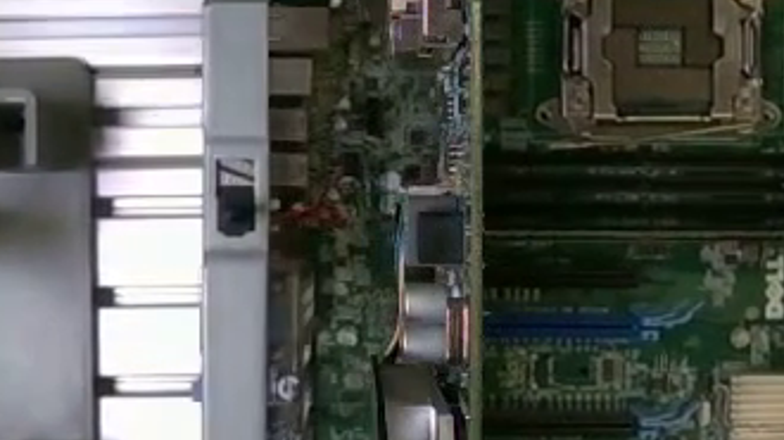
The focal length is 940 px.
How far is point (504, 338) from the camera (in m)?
0.389
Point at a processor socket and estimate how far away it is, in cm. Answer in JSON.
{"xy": [661, 29], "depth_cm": 38.6}
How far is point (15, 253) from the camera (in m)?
0.406
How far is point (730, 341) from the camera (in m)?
0.390
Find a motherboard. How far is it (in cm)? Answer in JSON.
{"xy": [713, 58], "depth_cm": 38.6}
